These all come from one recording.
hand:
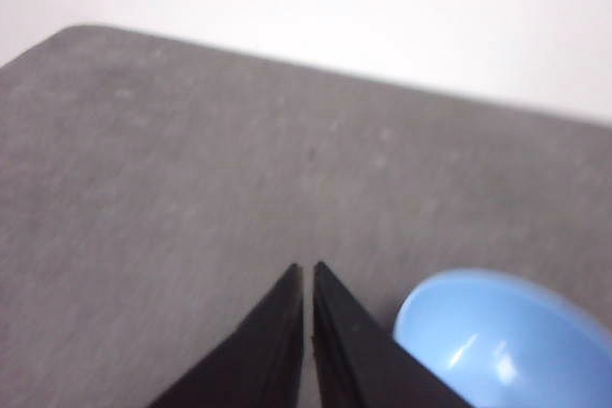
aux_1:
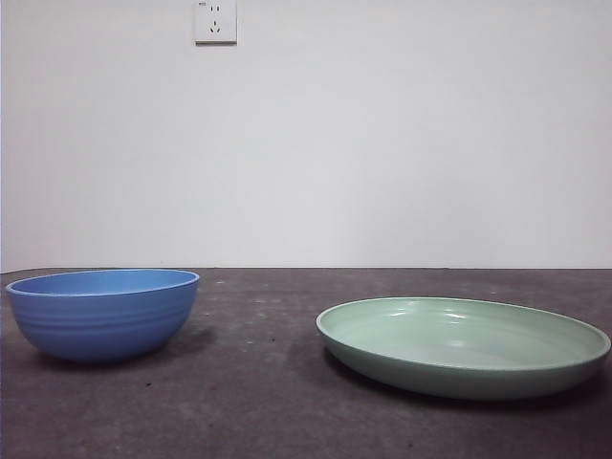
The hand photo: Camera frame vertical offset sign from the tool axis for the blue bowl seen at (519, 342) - Down
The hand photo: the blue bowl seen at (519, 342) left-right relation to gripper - Right
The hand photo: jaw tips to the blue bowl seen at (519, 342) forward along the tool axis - 14.2 centimeters
